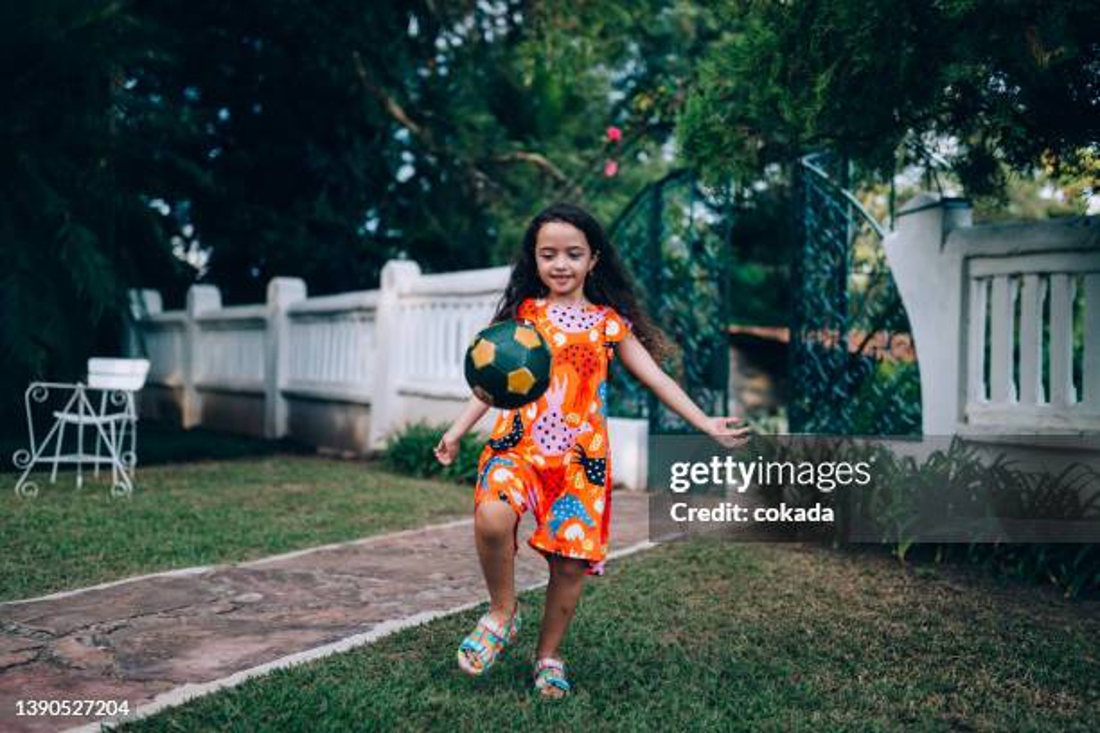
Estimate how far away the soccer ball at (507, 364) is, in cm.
303.5
